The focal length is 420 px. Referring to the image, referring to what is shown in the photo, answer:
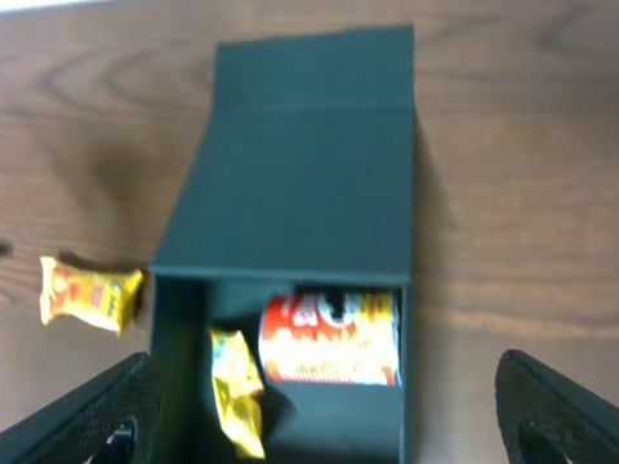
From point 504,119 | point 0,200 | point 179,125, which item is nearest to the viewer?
point 504,119

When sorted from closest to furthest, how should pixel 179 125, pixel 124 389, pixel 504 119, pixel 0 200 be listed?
pixel 124 389
pixel 504 119
pixel 179 125
pixel 0 200

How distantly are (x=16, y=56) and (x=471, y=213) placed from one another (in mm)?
546

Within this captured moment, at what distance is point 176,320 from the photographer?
0.35 metres

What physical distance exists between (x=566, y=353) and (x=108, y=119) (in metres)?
0.49

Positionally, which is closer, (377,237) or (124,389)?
(124,389)

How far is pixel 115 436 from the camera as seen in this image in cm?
8.1

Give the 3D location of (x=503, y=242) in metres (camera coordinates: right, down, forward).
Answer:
(0.162, 0.009, 0.343)

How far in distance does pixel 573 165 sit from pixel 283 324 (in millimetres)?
268

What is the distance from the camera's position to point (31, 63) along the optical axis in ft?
1.62

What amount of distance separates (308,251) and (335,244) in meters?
0.02

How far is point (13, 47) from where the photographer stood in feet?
1.66

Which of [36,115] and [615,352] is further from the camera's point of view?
[36,115]

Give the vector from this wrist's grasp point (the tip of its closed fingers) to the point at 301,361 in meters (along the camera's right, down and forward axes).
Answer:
(-0.008, 0.059, 0.208)

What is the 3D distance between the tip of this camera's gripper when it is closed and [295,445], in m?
0.31

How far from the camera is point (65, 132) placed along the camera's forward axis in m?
0.47

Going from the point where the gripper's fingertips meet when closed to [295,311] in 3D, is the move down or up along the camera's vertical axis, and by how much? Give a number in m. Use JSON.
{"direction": "down", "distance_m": 0.025}

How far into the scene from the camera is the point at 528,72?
0.35 meters

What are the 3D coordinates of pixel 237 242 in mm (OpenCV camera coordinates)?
(-55, 8, 324)

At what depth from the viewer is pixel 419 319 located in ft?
1.16

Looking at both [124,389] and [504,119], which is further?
[504,119]

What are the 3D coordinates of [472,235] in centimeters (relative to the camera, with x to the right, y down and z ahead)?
(13.8, 0.3, 35.0)

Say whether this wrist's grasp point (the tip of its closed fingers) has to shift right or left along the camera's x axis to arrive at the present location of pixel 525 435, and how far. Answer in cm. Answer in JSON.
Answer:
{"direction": "right", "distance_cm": 4.1}

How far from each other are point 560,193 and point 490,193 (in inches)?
2.14

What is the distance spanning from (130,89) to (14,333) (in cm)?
28.9

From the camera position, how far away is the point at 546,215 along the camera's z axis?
1.105 ft

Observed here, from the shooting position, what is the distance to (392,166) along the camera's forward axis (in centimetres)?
33.5
